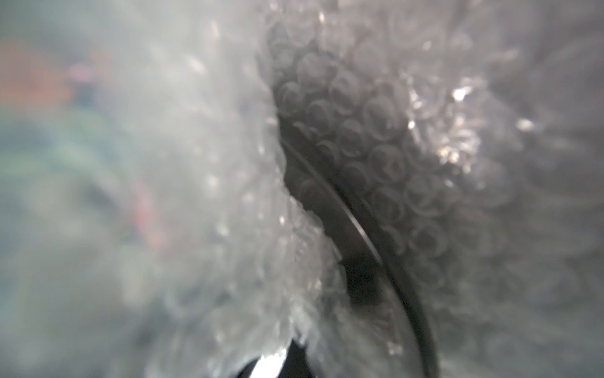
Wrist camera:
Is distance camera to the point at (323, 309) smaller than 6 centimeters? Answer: no
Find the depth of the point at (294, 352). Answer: It's roughly 2.7 inches from the lens.
